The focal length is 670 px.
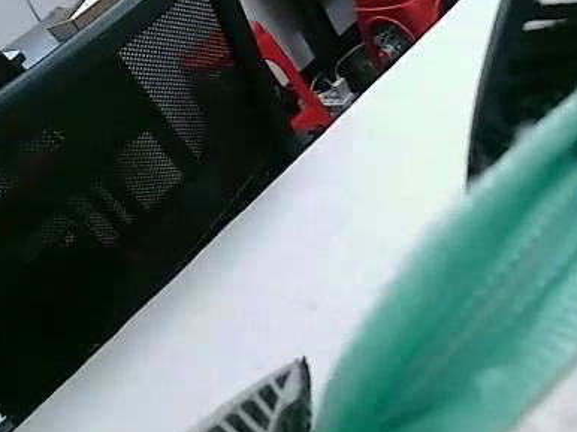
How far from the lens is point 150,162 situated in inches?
25.37

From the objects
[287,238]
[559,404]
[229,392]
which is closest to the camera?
[559,404]

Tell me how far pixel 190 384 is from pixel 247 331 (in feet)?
0.170

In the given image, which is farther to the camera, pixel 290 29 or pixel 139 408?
pixel 290 29

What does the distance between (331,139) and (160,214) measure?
0.185 meters

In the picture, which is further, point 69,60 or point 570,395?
point 69,60

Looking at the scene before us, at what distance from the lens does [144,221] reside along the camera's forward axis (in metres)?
0.665

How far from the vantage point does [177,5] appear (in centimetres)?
58.9

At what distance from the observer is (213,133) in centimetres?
68.2

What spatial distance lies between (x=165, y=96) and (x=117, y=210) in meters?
0.113

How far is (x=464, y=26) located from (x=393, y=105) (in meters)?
0.121

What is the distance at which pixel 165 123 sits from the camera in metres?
0.635

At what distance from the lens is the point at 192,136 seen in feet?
2.182

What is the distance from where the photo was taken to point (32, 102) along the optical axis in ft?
1.760

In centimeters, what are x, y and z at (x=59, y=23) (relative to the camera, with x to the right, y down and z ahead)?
(-50.8, -42.8, 160.6)

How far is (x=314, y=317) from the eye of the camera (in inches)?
17.40

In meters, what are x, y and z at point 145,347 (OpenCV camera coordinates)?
(-0.108, 0.100, 0.519)

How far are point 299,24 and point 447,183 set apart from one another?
1906mm

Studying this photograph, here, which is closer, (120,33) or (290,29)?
(120,33)

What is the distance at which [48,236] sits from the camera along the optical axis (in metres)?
0.613

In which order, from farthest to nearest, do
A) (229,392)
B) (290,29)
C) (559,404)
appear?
(290,29), (229,392), (559,404)

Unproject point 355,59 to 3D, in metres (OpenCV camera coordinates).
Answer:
(0.225, -0.526, 2.301)

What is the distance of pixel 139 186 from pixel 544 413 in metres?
0.448
